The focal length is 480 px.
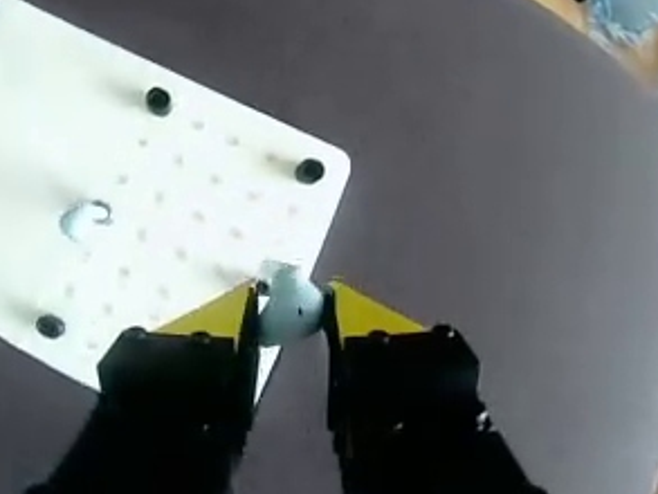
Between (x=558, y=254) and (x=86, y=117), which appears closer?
(x=86, y=117)

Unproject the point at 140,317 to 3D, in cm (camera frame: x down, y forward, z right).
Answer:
(3.6, 20.7, -8.5)

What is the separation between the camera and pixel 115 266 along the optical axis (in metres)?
0.204

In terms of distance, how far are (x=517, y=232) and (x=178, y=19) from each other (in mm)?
233

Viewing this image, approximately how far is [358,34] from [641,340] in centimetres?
30.9

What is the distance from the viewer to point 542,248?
0.281 meters

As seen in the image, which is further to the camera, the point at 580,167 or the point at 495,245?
the point at 580,167

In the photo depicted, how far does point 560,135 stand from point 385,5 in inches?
5.89

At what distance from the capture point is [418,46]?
26.5 centimetres

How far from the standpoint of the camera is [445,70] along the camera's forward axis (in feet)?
0.883

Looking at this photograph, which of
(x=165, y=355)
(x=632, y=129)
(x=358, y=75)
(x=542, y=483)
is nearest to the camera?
(x=165, y=355)

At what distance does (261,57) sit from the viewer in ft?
0.775

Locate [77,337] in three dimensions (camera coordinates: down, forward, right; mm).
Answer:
(49, 197, -114)

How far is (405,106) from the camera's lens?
25.9 centimetres

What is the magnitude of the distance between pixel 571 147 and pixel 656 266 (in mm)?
133

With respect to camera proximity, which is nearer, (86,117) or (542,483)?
(86,117)

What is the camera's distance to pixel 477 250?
0.266 metres

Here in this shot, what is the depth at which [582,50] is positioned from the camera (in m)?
0.312

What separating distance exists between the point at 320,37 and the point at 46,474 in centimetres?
28.3

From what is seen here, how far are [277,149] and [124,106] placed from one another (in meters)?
0.079

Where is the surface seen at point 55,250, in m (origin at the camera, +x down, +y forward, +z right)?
(0.008, 0.196, -0.126)

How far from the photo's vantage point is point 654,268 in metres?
0.317

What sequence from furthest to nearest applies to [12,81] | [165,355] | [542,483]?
[542,483], [12,81], [165,355]
